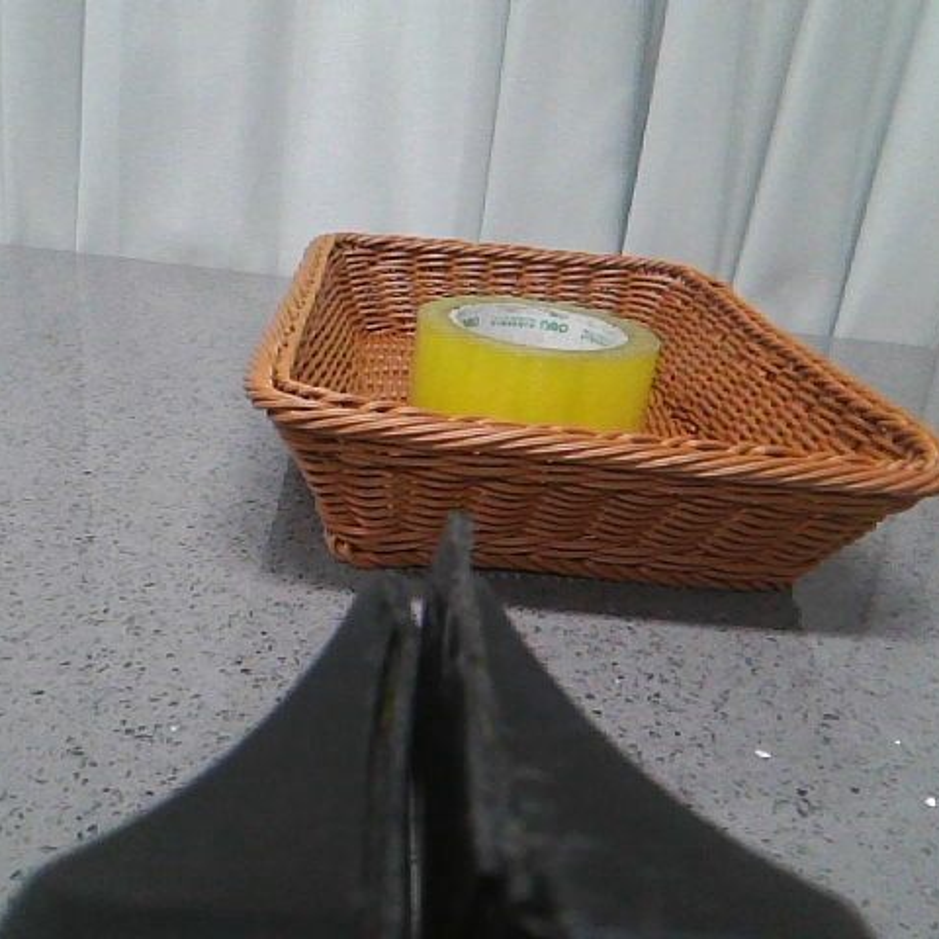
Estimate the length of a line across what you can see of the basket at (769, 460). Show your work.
Actual span: about 23.6 cm
Opposite edges: (250, 392), (937, 439)
Apparent span = sqrt((937 - 250)^2 + (439 - 392)^2) = 689 px
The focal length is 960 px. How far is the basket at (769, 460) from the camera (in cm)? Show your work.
Depth = focal length * actual span / apparent span = 960 * 23.6 / 689 = 32.9 cm
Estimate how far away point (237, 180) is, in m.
0.753
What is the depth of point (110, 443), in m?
0.421
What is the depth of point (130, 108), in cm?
72.7
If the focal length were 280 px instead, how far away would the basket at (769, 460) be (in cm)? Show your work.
Depth = focal length * actual span / apparent span = 280 * 23.6 / 689 = 9.6 cm
